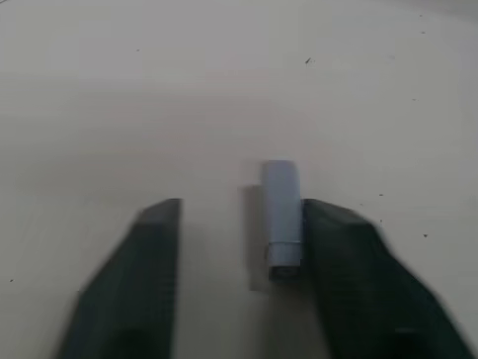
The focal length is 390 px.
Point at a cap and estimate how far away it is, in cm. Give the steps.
Location: (281, 213)
Endpoints: (262, 220), (301, 218)
Size in pixels = √((301 − 262)² + (220 − 218)²) = 39 px
Real size ≈ 1.0 cm
Depth = focal length × real size / size in pixels = 390 × 1.0 / 39 = 10.0 cm
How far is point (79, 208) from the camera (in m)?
0.10
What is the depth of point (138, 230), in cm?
8.9
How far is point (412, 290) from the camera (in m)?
0.07
